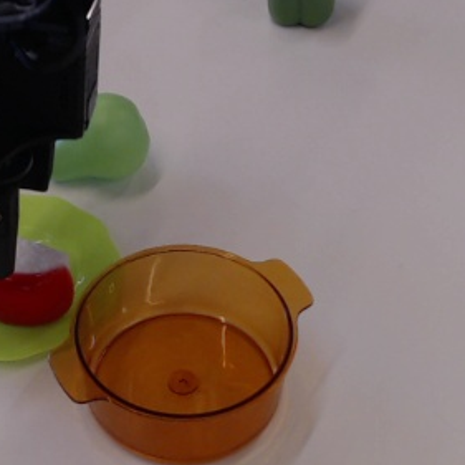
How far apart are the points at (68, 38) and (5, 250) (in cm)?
8.5
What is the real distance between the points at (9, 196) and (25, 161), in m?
0.075
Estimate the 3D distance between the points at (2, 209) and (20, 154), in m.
0.076
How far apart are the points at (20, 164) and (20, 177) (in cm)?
0.7
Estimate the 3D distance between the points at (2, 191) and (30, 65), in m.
0.046
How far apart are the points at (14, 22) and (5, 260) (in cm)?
9.2
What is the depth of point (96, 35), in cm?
36.3
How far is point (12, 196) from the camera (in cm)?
36.4
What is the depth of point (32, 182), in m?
0.442
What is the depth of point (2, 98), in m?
0.362
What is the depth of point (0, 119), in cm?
36.8
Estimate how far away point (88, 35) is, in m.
0.346
